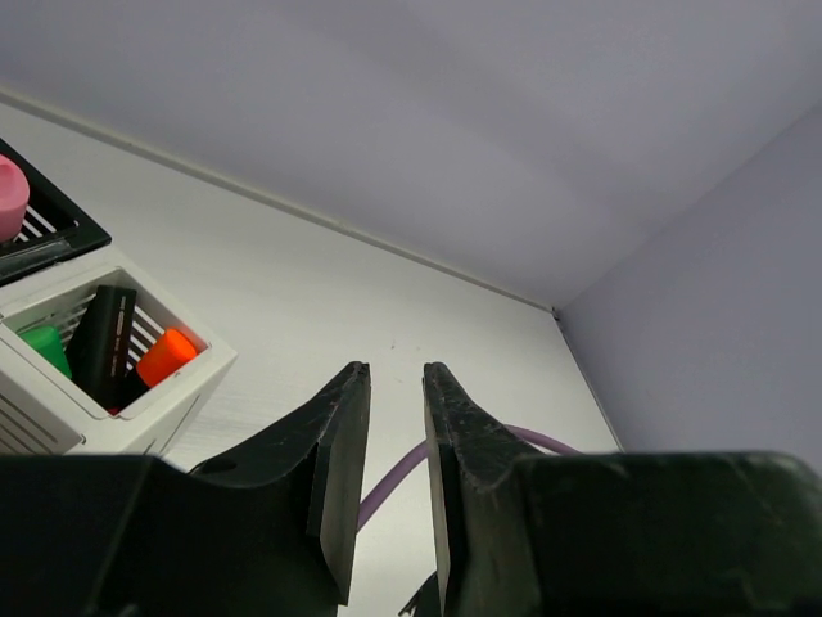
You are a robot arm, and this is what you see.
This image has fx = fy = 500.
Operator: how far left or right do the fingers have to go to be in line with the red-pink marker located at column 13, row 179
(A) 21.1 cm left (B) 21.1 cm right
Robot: A
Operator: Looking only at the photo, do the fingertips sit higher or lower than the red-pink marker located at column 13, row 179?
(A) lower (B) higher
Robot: A
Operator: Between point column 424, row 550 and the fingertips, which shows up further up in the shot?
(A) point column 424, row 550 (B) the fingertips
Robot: B
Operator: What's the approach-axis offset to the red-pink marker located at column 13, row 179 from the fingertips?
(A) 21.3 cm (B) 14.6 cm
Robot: B
